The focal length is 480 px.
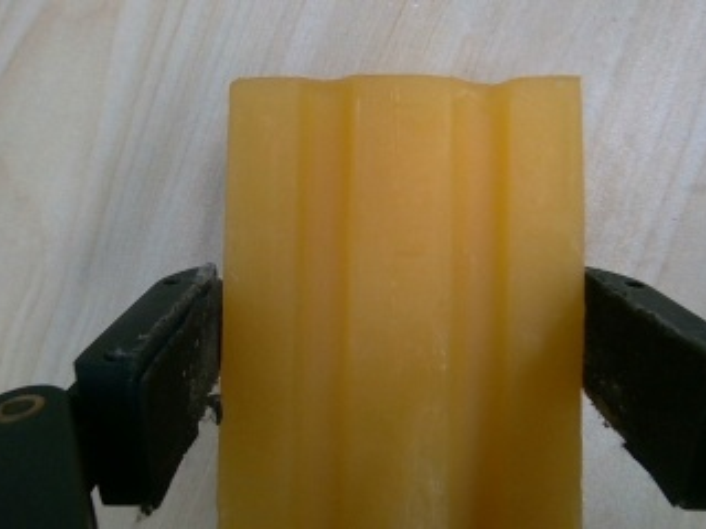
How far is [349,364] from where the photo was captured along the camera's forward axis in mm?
77

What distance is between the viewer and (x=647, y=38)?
0.123 meters

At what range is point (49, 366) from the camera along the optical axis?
128 millimetres

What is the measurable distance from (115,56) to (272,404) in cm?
10.9

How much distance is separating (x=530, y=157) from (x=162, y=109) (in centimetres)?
9.8

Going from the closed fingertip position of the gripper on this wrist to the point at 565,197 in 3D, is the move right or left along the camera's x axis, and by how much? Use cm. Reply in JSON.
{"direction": "right", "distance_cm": 2.6}

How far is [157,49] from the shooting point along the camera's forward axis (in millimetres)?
130

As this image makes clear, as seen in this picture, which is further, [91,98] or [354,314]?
[91,98]

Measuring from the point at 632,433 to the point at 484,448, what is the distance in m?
0.025

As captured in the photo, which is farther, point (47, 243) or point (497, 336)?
point (47, 243)

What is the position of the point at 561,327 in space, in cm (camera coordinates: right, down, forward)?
(3.5, 1.0, 7.9)

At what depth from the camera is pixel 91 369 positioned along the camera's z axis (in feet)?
0.205

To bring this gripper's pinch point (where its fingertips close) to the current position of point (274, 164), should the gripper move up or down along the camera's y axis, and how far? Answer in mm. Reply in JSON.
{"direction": "up", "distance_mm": 25}

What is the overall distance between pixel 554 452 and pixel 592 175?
7.6 cm

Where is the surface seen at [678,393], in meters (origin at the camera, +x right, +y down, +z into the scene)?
(0.047, 0.019, 0.069)

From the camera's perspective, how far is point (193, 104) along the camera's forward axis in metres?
0.129

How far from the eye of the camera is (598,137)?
123 millimetres

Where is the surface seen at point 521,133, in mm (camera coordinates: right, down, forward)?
(29, -22, 82)

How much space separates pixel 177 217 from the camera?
12.8 cm

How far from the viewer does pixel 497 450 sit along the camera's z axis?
0.253 ft

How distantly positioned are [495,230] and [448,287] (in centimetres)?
1.3

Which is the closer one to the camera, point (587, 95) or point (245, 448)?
point (245, 448)

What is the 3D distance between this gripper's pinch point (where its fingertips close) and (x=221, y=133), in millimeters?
64

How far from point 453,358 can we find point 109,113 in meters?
0.113

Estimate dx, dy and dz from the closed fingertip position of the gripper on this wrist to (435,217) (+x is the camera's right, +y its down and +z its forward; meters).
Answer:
(0.004, -0.015, -0.035)
